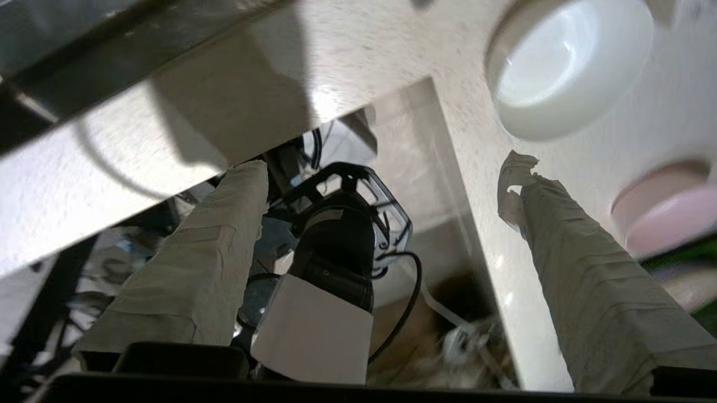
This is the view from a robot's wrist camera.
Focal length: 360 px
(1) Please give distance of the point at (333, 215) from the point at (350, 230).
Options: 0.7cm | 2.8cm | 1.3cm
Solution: 2.8cm
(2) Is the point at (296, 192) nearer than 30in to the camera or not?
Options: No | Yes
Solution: Yes
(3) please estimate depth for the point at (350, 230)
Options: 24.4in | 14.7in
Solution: 14.7in
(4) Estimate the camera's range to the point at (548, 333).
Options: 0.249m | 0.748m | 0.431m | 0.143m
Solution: 0.748m
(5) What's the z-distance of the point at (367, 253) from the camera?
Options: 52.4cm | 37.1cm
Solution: 37.1cm
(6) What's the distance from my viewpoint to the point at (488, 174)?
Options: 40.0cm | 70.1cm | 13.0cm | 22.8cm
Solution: 40.0cm
